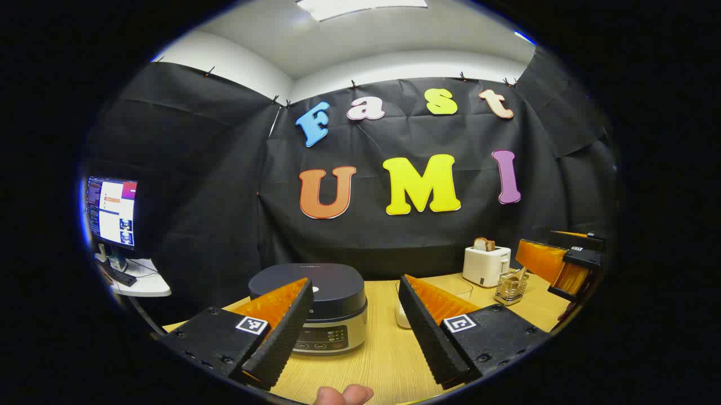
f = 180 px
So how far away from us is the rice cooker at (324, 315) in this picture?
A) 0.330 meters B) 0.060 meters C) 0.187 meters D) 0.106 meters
C)
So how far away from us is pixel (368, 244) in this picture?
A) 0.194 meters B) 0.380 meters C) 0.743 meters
C)
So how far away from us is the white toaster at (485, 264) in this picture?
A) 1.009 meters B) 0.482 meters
B)
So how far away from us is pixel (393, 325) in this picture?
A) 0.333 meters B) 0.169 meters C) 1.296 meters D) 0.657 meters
A)
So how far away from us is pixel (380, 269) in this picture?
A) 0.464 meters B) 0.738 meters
B)
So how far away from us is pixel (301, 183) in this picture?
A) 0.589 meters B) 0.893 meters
B)
